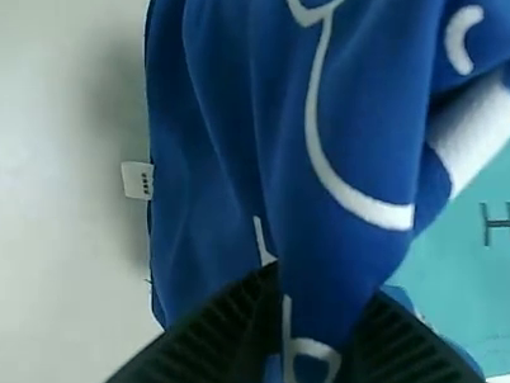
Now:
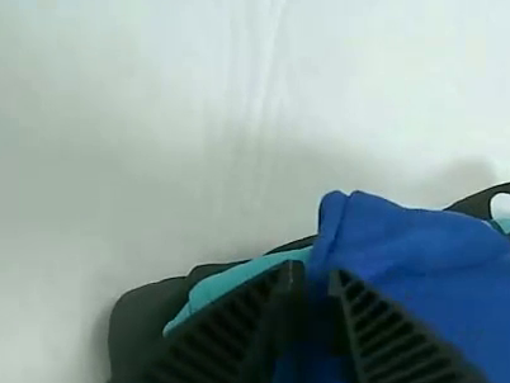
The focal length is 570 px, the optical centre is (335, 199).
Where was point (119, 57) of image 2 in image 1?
out of view
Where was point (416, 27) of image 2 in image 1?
out of view
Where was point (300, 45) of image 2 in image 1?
out of view
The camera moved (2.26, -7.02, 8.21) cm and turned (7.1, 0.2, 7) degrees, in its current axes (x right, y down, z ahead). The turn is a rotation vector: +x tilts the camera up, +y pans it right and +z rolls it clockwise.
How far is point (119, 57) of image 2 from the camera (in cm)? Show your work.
Match in image 1: out of view, so can't triangulate
Depth ≈ 18.6 cm
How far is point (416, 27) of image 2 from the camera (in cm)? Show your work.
Match in image 1: out of view, so can't triangulate
Depth ≈ 20.6 cm
